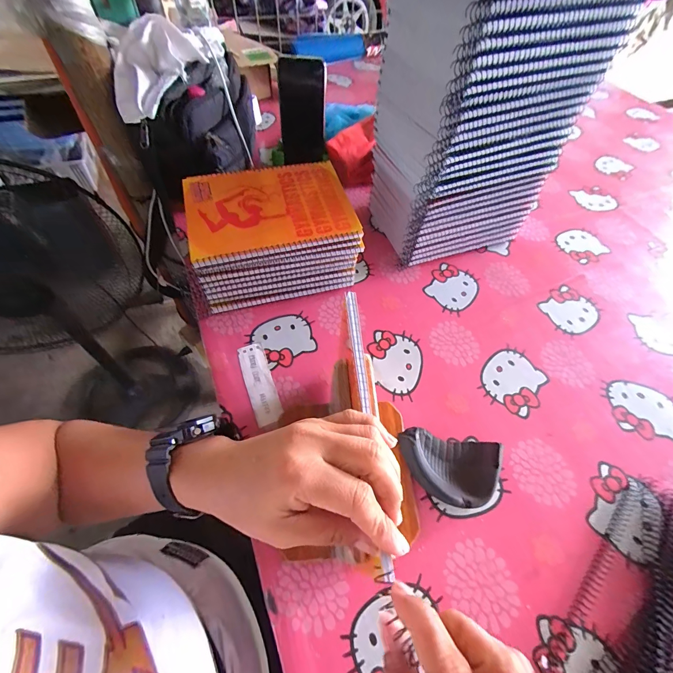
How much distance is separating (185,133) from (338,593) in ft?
1.963

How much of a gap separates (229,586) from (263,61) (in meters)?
0.895

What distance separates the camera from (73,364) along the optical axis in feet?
4.333

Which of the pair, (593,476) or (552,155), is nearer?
(593,476)

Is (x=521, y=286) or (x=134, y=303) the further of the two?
(x=134, y=303)

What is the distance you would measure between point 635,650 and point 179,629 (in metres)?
0.371

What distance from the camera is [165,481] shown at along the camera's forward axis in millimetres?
218

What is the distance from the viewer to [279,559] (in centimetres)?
30.3

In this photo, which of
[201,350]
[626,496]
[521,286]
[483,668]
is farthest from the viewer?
[201,350]

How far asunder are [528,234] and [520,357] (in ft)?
0.807

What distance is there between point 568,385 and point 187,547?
486 millimetres

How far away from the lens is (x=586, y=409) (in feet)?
1.287

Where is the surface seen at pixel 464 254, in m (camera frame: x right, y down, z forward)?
(0.202, -0.130, 0.528)

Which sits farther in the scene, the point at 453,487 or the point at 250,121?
the point at 250,121

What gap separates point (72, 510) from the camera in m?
0.265

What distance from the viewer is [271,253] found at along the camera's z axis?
1.255 feet

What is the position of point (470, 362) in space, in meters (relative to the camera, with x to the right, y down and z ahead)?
(0.171, 0.034, 0.425)

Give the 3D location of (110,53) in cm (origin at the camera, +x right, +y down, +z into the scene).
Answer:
(-29.9, -37.4, 44.0)

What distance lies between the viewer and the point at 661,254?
54.9 centimetres

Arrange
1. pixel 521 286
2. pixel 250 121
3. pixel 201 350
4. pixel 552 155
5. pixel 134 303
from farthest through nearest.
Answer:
pixel 134 303 > pixel 201 350 > pixel 250 121 > pixel 521 286 > pixel 552 155

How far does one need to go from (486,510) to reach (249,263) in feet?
1.203

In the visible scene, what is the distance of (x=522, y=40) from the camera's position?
0.967 ft

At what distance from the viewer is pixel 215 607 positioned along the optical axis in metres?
0.326
